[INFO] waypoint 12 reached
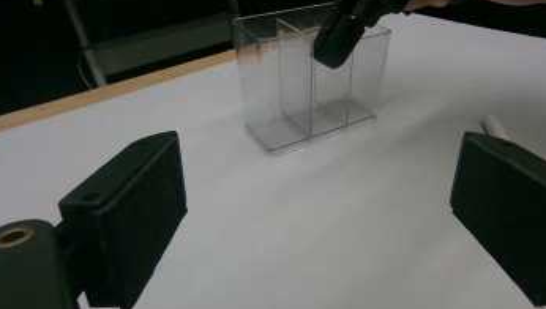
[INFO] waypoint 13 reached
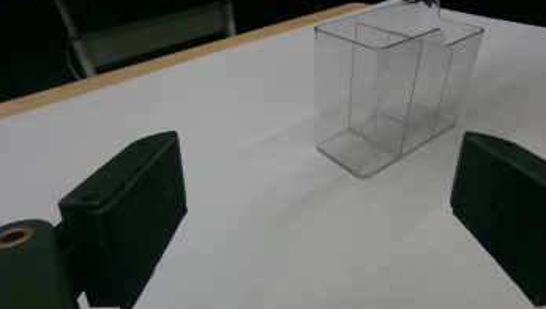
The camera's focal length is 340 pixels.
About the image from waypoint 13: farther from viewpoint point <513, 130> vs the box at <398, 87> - point <513, 130>
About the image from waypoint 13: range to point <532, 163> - 7.0 centimetres
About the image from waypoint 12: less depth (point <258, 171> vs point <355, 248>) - point <355, 248>
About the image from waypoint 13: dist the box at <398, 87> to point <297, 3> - 200.4 centimetres
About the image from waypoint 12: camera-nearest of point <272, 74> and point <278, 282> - point <278, 282>
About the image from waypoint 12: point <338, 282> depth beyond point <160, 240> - 11.6 centimetres
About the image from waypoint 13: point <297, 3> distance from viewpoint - 204.8 centimetres
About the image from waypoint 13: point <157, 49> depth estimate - 181.4 centimetres
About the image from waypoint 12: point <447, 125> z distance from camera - 33.7 centimetres
